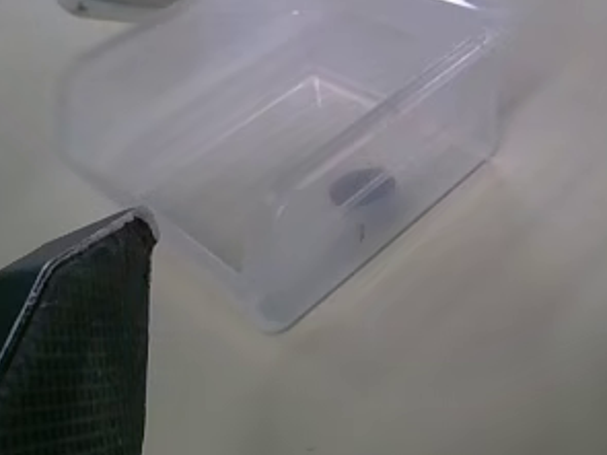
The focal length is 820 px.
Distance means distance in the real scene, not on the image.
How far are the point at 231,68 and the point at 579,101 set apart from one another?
0.379 feet

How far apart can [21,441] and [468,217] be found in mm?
164

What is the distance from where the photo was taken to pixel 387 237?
0.707 ft

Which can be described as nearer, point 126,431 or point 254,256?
point 126,431

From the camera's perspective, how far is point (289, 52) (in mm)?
287

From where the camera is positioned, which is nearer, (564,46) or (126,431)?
(126,431)

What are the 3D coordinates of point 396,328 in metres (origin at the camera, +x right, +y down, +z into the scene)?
(0.022, 0.024, 0.196)

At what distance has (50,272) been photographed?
8.0 cm

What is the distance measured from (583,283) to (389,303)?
0.05 meters

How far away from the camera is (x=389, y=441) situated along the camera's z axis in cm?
17.2

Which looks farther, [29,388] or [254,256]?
[254,256]

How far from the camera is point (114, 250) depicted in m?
0.09

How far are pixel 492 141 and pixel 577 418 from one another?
9.4cm

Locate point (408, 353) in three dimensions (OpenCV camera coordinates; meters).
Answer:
(0.025, 0.029, 0.189)

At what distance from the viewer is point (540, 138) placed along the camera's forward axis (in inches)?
9.16

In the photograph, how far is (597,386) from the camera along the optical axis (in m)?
0.17

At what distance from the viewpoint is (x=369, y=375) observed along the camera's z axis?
0.19m

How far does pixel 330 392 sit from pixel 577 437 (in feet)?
0.18

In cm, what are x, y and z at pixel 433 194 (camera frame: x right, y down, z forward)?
(3.6, -0.9, 22.2)

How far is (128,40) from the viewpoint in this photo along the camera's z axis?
25.2 cm

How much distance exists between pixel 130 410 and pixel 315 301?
0.12 m
